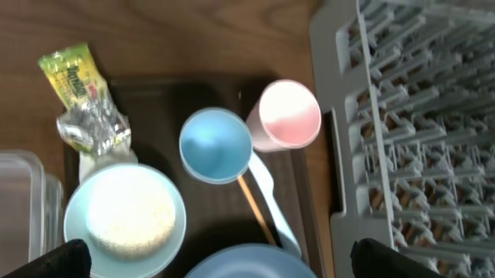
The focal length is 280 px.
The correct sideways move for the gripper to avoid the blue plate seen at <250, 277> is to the left.
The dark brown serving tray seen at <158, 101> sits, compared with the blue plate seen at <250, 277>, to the left in the photo.
